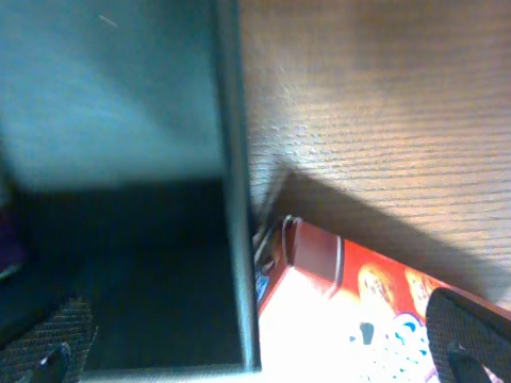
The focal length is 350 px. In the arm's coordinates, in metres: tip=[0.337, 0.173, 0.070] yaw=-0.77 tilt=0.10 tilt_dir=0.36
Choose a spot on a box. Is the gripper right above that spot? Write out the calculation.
Box: at (345, 298)
Spot straight below the gripper: (247, 207)
Offset right in the image ≈ 0.038 m
Offset up in the image ≈ -0.022 m
Image right, in the arm's axes = (cos(yaw), sin(yaw)) = (cos(-0.77), sin(-0.77)) = (0.718, -0.696)
Image up, in the arm's axes = (-sin(yaw), cos(yaw)) = (0.696, 0.718)
Move = offset right × image right + offset up × image up = 0.038 × (0.718, -0.696) + (-0.022) × (0.696, 0.718) = (0.012, -0.042) m
Goal = tip + move = (0.337, 0.173) + (0.012, -0.042) = (0.349, 0.131) m
Length of the move = √(0.012² + (-0.042)²) = 0.044 m
Lined up (within 0.02 m)? 0.044 ≥ 0.02, so no
